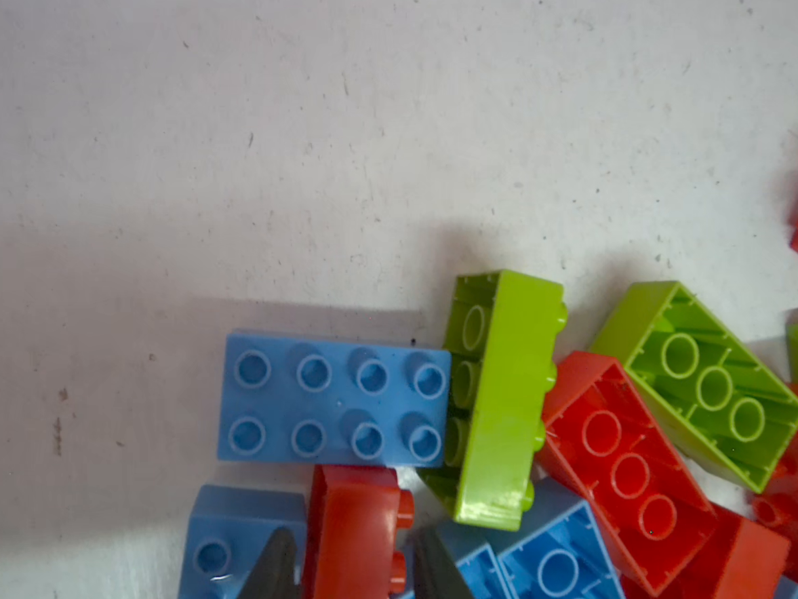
Q: A curtain drawn across the picture starting from the left side would cover which first, the lime green lego located at column 731, row 412 or the blue brick located at column 320, row 401? Return JSON.
A: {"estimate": "the blue brick"}
Q: If the blue lego located at column 234, row 522 were knocked directly away from the lime green lego located at column 731, row 412, would it slide toward the right or left edge of the picture? Return JSON.
A: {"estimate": "left"}
